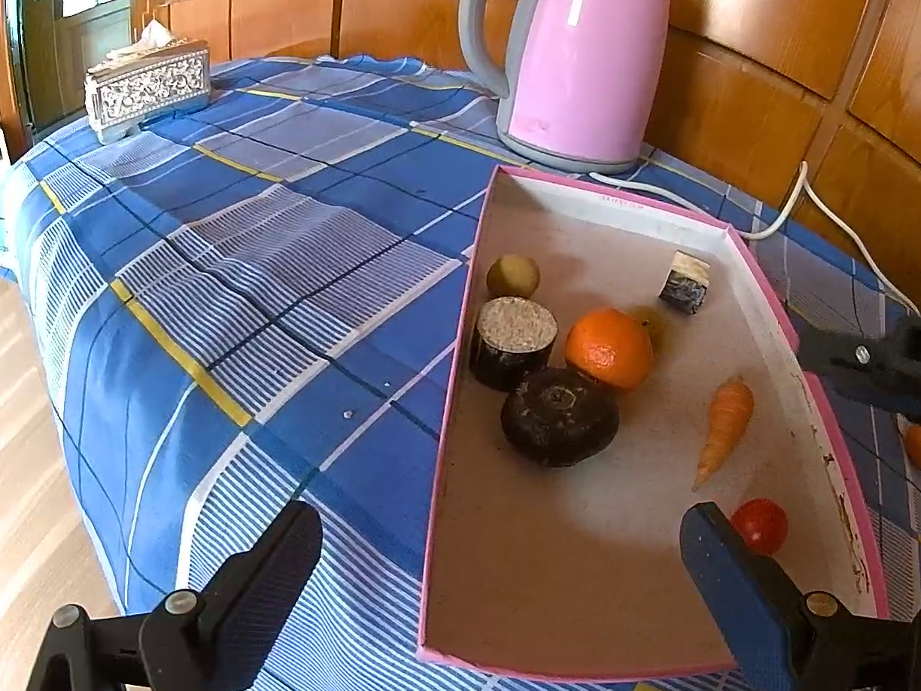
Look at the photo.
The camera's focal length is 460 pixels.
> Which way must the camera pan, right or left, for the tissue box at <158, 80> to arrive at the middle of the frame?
left
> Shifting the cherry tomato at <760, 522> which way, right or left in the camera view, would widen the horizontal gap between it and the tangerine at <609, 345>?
right
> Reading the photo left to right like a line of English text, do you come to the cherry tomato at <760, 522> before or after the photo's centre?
after
